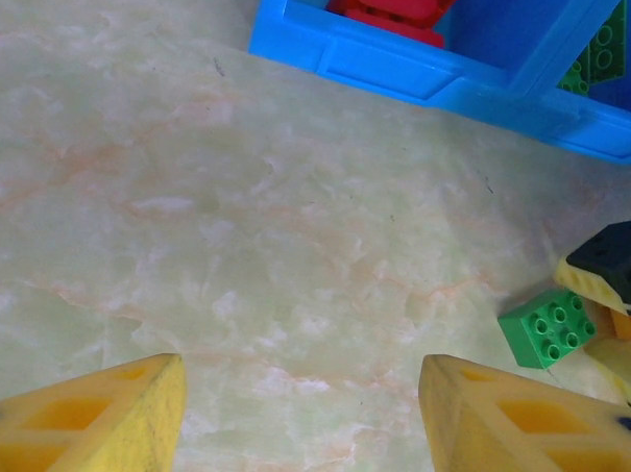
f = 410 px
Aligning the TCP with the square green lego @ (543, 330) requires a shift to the right.
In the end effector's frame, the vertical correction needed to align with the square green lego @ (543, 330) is 100 millimetres down.
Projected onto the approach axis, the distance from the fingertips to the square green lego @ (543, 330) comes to 111 millimetres.
